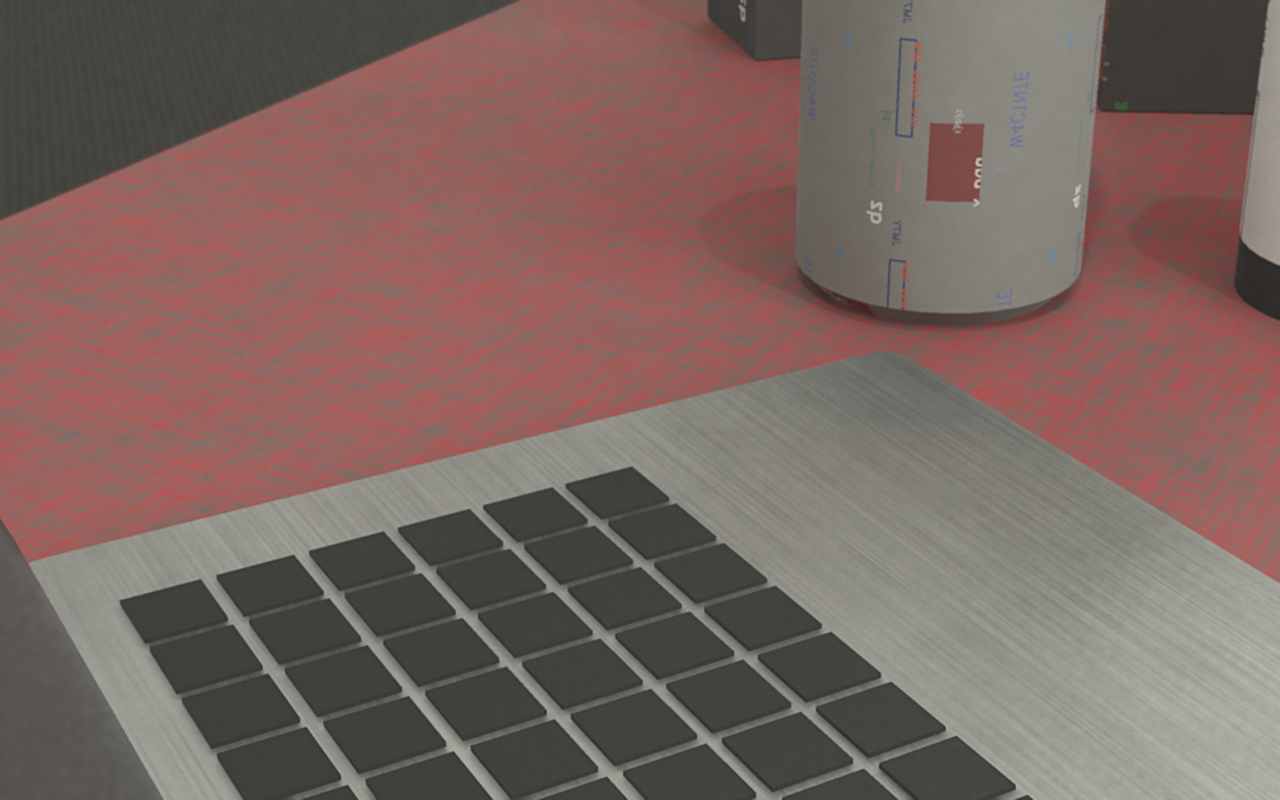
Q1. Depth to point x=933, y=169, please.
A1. 51.4 centimeters or so.

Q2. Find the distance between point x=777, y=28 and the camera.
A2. Roughly 75.3 centimeters.

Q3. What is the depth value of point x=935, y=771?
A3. Estimated at 33.9 centimeters.

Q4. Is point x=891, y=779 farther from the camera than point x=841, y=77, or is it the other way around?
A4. That's point x=841, y=77.

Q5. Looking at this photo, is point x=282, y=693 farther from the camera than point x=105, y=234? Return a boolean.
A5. false

